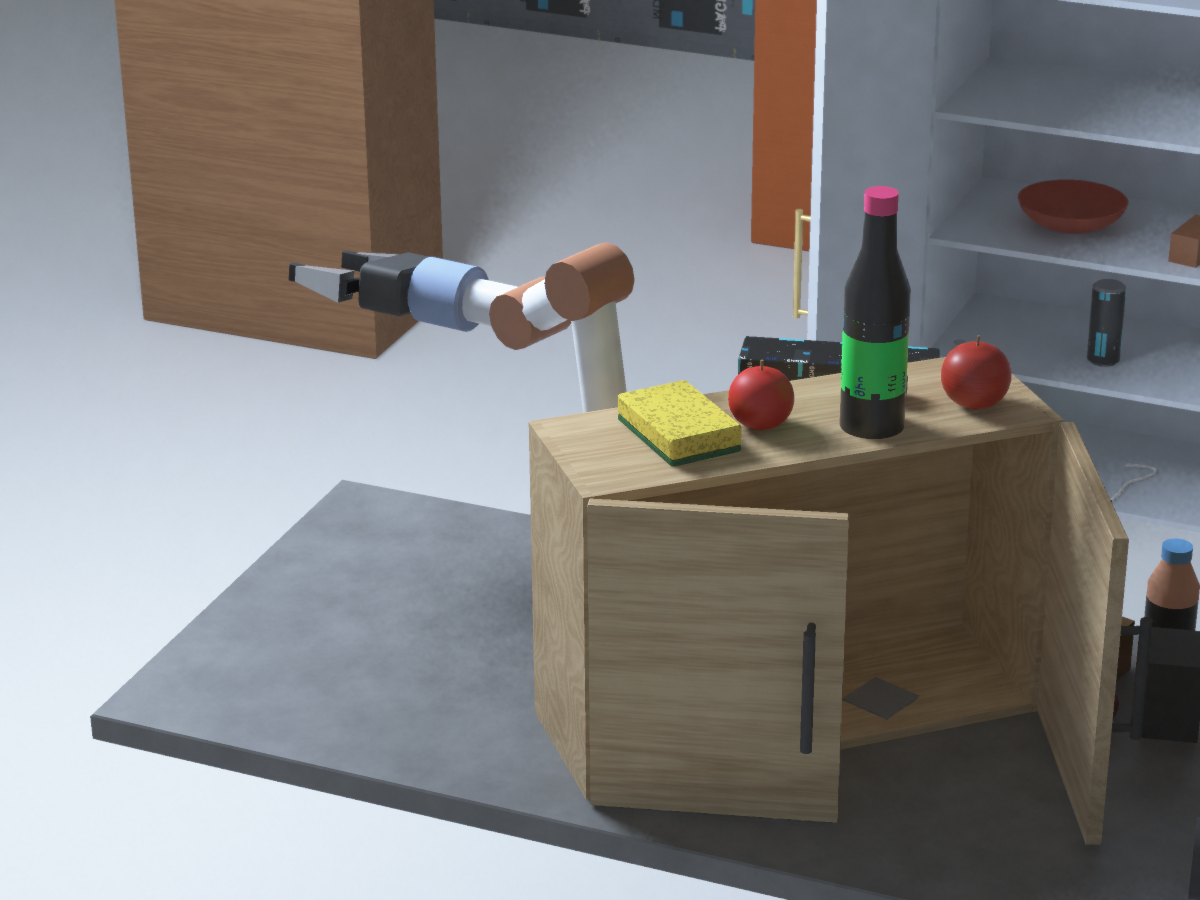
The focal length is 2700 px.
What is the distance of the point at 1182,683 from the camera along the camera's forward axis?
101.43 inches

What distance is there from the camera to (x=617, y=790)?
2.499 m

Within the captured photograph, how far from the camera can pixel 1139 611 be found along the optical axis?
4.075m

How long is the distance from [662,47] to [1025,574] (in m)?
4.026

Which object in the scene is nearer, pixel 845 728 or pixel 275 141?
pixel 845 728

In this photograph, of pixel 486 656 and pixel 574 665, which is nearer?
pixel 574 665

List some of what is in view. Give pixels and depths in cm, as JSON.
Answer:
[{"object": "sponge", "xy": [679, 423], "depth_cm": 245.3}]

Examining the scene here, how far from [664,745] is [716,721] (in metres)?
0.056

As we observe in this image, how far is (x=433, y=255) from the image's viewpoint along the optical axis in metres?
5.061

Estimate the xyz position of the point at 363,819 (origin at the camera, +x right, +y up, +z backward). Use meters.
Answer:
(-0.316, -0.493, -3.599)

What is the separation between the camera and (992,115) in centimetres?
416.3

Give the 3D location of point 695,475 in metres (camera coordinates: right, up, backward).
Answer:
(0.086, -0.023, -2.419)

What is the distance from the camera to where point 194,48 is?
4768mm

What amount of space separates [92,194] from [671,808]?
136.29 inches

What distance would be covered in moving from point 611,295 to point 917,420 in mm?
318

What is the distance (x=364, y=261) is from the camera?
2899mm

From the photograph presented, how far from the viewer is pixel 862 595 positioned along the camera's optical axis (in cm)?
272.8

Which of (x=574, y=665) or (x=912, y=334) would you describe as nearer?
(x=574, y=665)
